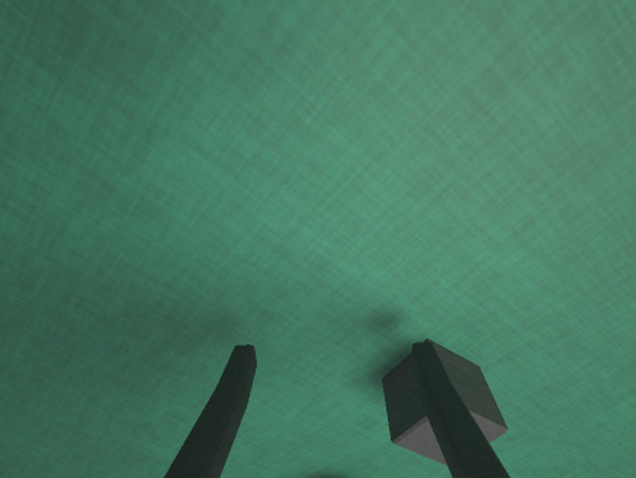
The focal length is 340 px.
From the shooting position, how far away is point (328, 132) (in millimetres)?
115

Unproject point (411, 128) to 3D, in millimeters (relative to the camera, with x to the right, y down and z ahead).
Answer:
(31, -36, 113)

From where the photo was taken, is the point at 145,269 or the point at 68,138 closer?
the point at 68,138

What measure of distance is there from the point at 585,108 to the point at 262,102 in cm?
10.3

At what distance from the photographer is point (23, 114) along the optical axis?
115mm

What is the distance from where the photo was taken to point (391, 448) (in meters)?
0.20

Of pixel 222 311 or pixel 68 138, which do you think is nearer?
pixel 68 138

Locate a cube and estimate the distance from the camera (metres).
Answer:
[413,416], 0.141 metres

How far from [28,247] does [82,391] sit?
0.292 feet

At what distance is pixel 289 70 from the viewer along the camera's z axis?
0.348ft

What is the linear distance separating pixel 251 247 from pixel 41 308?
0.10 m

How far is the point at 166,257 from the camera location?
0.14 m

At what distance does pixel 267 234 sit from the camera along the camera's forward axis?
0.14 meters

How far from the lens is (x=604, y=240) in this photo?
131 millimetres

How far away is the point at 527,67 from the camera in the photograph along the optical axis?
10.3 cm

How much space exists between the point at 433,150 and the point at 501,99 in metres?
0.03

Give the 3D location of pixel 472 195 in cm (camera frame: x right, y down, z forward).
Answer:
(5.6, -1.6, 12.4)
